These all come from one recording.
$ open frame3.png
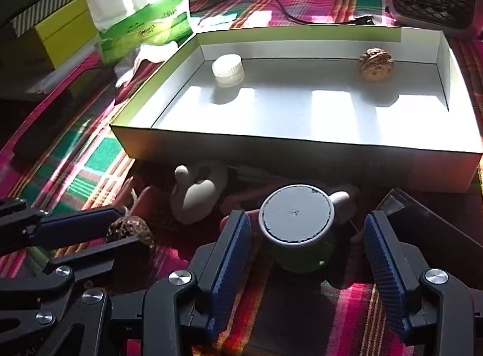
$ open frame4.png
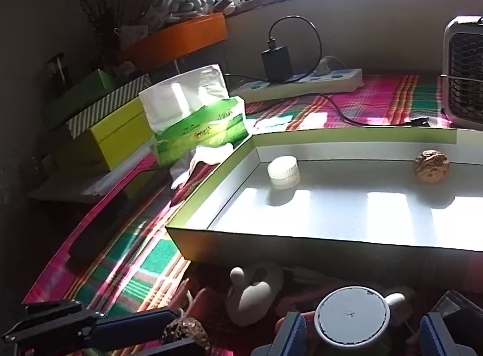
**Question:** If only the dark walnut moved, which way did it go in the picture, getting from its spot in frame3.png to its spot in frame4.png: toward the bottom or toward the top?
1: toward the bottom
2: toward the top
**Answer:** 1

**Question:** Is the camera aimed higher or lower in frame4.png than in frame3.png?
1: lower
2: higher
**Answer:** 2

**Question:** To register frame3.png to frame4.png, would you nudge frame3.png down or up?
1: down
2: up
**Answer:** 1

